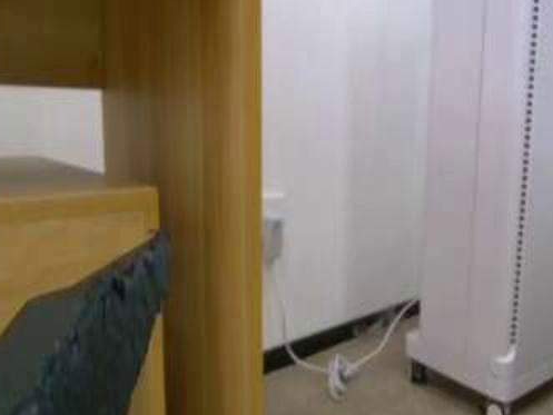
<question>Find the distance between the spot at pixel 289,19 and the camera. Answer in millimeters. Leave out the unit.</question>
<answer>1484</answer>
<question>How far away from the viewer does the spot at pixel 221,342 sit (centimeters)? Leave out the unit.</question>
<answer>64.2</answer>
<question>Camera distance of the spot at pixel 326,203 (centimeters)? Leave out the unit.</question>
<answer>161.8</answer>
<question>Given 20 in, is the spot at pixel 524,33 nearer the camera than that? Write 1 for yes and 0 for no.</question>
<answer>0</answer>
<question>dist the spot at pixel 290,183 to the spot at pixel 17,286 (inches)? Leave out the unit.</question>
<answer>42.4</answer>
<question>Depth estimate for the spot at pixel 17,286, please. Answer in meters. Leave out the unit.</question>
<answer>0.499</answer>
